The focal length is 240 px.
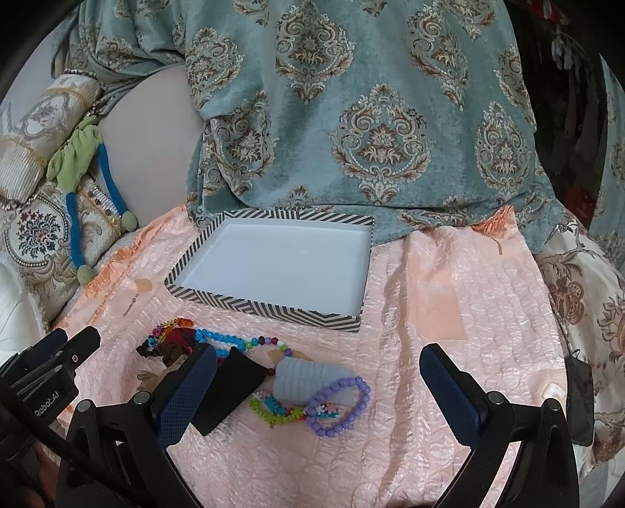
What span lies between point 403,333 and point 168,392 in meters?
0.266

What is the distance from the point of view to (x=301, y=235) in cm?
46.3

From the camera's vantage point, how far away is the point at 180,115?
465 millimetres

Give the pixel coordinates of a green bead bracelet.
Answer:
(274, 410)

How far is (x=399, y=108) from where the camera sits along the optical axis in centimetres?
38.4

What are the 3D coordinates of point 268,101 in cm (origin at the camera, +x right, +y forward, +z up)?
(-10.5, 42.9, 39.8)

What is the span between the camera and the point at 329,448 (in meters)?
0.196

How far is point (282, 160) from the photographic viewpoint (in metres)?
0.472

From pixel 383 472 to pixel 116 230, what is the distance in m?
0.952

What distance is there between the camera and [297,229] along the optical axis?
0.476 m

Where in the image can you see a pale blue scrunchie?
(309,377)

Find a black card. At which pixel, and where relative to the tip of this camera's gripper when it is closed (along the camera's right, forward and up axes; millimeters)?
[231, 391], offset (-92, 100, -87)

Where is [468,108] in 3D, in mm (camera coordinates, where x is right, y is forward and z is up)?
(315, 327, 348)

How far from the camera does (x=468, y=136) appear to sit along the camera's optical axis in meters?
0.361

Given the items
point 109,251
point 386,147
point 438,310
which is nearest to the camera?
point 438,310

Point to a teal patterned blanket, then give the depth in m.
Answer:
[371, 117], 0.409 m

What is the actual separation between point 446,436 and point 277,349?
0.751 ft

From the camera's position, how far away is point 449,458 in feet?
0.535

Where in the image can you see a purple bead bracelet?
(339, 406)

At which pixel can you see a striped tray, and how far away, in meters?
(270, 306), 0.302 meters

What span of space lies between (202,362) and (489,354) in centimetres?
32.6

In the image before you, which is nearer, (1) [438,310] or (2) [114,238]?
(1) [438,310]

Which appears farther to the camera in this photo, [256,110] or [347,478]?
[256,110]
